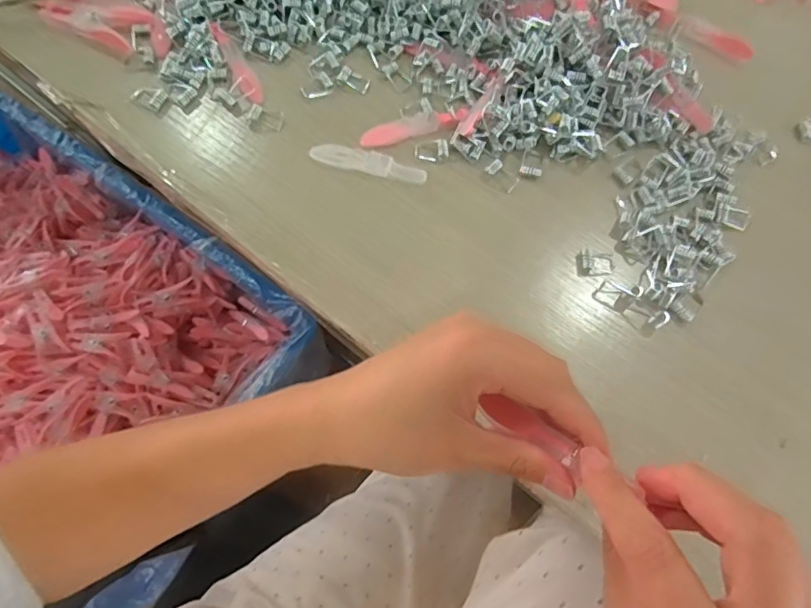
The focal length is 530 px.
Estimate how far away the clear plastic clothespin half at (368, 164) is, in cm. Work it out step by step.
Edge pixels: (309, 150), (427, 175)
Actual size: about 8.1 cm
Size in the image = sqrt((427 - 309)^2 + (175 - 150)^2) = 121 px
Distance from the camera = focal length * actual size / size in the image = 530 * 8.1 / 121 = 35.5 cm
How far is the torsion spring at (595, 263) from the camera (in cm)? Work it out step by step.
Edge pixels: (575, 263), (613, 263)
Actual size: about 2.5 cm
Size in the image = 613 - 575 = 38 px
Distance from the camera = focal length * actual size / size in the image = 530 * 2.5 / 38 = 34.9 cm
